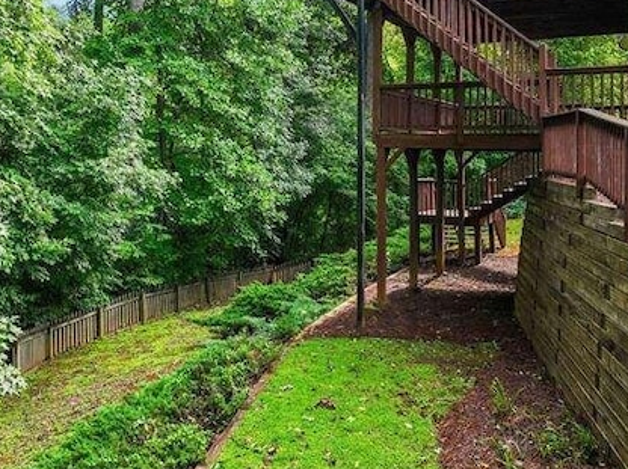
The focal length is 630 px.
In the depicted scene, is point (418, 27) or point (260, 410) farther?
point (418, 27)

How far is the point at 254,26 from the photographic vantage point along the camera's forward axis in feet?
54.1

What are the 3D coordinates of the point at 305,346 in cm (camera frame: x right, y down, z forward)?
(-13, 153, 878)

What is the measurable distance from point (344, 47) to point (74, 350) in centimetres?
1565

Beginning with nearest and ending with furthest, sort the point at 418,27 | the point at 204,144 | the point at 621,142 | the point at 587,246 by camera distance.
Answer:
the point at 621,142
the point at 587,246
the point at 418,27
the point at 204,144

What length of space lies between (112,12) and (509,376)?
15.2 m

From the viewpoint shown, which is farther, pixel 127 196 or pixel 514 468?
pixel 127 196

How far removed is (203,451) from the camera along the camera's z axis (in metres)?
6.19

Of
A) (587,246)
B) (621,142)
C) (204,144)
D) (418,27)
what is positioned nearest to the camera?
(621,142)

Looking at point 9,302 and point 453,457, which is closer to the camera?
point 453,457

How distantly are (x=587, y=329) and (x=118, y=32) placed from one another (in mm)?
13339

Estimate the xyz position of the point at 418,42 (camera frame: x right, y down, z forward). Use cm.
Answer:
(396, -730, 2392)

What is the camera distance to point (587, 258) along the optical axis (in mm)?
5991

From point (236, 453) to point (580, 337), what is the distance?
3.37m

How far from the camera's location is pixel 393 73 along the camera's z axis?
85.1 ft

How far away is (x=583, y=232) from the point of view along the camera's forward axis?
20.2ft

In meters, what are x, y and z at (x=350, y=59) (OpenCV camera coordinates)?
(1.36, -6.56, 23.34)

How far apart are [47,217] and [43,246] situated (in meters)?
0.97

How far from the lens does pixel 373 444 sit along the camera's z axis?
6.01 m

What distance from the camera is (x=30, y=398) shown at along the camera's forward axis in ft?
30.7

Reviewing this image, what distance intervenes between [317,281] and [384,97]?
15.4 ft

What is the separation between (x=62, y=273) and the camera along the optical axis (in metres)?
10.9

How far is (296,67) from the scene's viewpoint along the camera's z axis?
17828 mm
